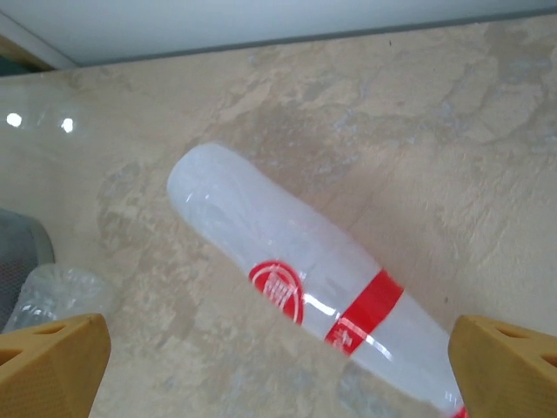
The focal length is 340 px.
<question>Range to the surface at (417,319) (cm)? No need to be exact. Tell me briefly.</question>
<answer>That's 15 cm.</answer>
<question>distance from the red-labelled bottle at (305,279) to the surface at (513,16) (cm)? No need to be exact. Tell me briefly.</question>
<answer>Around 20 cm.</answer>
<question>Which lies at the greater depth: the red-labelled bottle at (305,279) or the surface at (519,108)? Tell me briefly.</question>
<answer>It's the surface at (519,108).</answer>
<question>Am I right that the surface at (239,198) is closer to the camera than the surface at (294,285), or not?</question>
<answer>No.</answer>
<question>What's nearer the camera in this picture, the surface at (513,16) or the surface at (493,300)? Tell me briefly.</question>
<answer>Should be the surface at (493,300).</answer>
<question>Guess how far the surface at (125,15) is from the lens. In cm, please. No need to be exact. Tell me briefly.</question>
<answer>Estimated at 33 cm.</answer>
<question>What is the direct line distance between the surface at (519,108) and the surface at (125,15) (cm)? No need to be exact. Tell me briefly.</question>
<answer>The distance is about 34 cm.</answer>
<question>Please estimate how far the surface at (239,198) lies from the surface at (417,319). In cm, please. No need to be exact. Tell me briefly.</question>
<answer>approx 11 cm</answer>
